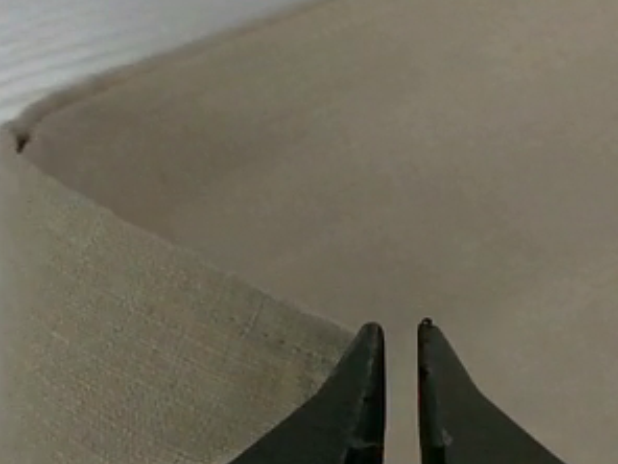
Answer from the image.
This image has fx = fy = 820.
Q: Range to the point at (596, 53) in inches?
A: 9.7 inches.
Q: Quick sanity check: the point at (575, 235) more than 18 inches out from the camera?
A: No.
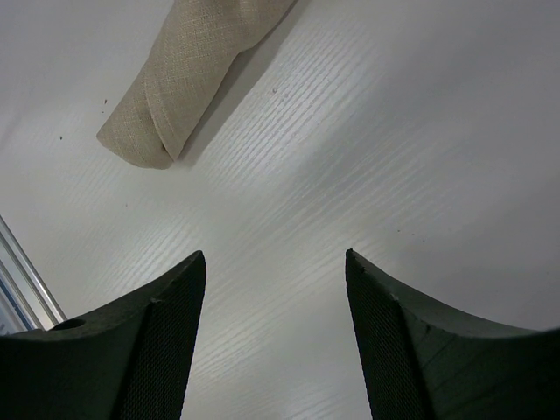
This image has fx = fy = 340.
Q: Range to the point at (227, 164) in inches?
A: 9.0 inches.
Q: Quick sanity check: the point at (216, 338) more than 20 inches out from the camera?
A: No.
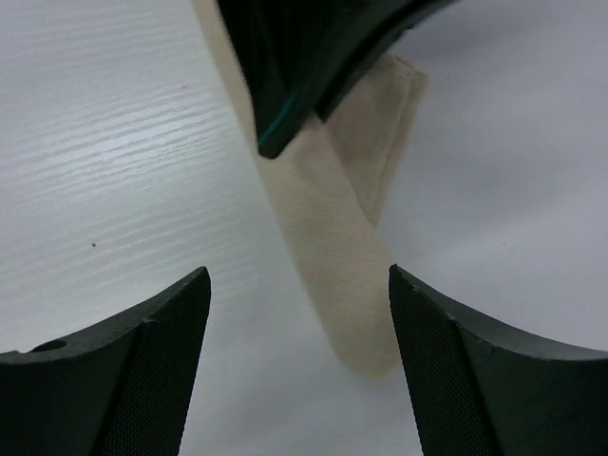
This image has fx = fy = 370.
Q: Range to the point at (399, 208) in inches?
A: 8.6 inches.
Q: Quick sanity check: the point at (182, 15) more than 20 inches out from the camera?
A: No.
